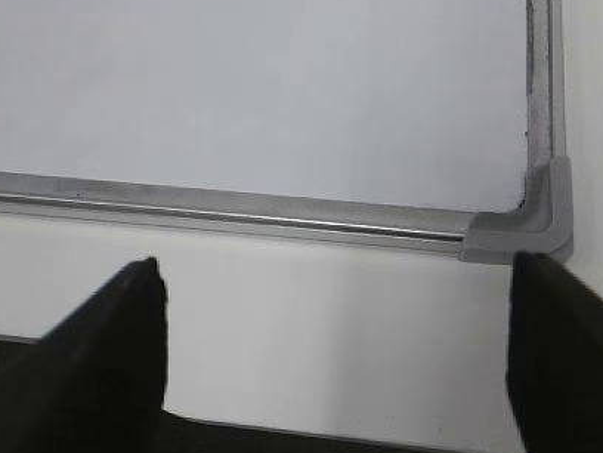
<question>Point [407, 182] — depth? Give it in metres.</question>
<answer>0.331 m</answer>
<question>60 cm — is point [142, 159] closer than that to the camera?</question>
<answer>yes</answer>
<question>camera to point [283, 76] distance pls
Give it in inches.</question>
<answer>14.3 in</answer>
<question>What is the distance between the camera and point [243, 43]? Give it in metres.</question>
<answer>0.373 m</answer>
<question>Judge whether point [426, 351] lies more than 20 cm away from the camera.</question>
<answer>yes</answer>
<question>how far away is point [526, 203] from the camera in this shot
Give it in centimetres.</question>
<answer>30.6 cm</answer>
